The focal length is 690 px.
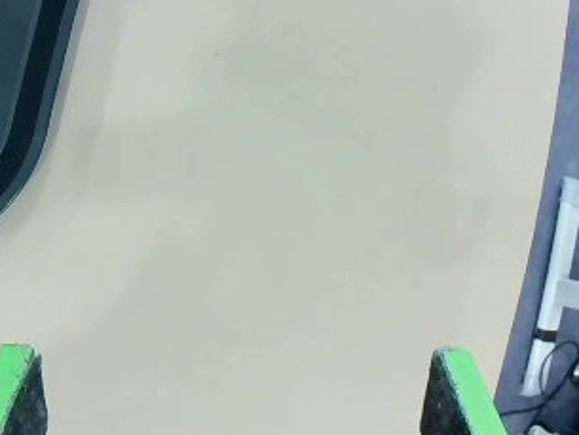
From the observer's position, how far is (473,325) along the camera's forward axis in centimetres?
34.5

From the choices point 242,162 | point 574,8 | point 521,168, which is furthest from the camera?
point 574,8

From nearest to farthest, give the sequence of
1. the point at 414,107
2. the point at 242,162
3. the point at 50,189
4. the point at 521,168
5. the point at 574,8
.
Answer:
the point at 50,189 < the point at 242,162 < the point at 414,107 < the point at 521,168 < the point at 574,8

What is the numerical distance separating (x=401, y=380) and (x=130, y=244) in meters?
0.15

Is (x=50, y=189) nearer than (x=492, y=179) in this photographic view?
Yes

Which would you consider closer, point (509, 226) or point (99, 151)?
point (99, 151)

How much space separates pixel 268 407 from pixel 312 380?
24 millimetres

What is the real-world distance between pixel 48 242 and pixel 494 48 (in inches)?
9.24

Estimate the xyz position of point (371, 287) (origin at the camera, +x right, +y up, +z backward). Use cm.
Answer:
(3.8, -3.3, -32.0)

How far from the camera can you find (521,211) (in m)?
0.35

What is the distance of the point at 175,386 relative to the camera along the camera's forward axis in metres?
0.29

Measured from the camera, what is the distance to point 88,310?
272mm

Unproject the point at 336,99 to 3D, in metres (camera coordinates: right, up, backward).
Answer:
(0.022, 0.052, -0.304)

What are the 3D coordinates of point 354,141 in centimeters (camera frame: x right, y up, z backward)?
(2.9, 3.4, -30.9)

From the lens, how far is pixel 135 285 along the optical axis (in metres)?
0.28

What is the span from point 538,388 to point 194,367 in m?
1.33

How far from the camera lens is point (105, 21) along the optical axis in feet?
0.86

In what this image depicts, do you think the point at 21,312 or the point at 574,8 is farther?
the point at 574,8

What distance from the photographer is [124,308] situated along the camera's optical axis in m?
0.28

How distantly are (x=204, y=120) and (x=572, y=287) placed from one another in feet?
4.10

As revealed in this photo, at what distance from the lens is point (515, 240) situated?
0.35 meters

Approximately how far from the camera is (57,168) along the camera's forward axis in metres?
0.26

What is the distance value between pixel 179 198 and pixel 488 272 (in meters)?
0.17
